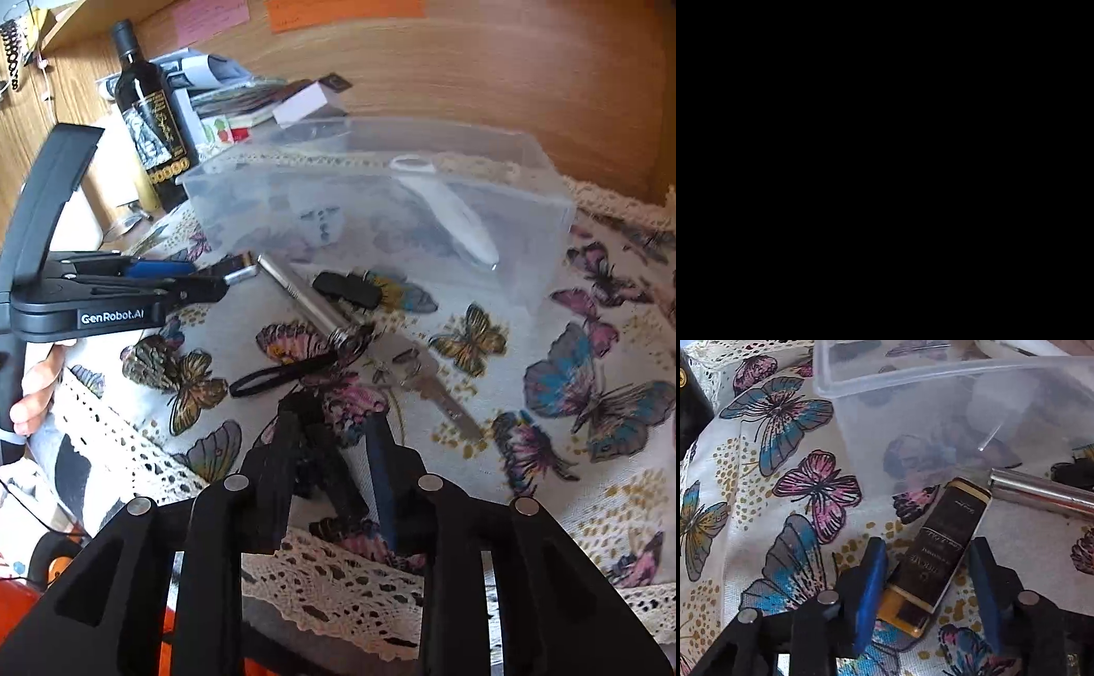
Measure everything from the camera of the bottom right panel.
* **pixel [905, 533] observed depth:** 131 mm.
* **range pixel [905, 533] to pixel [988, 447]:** 58 mm.
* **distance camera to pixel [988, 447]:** 126 mm.
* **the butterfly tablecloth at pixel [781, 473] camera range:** 155 mm.
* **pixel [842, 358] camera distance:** 217 mm.
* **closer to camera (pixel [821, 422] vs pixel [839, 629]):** Pixel [839, 629].
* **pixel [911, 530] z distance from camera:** 132 mm.
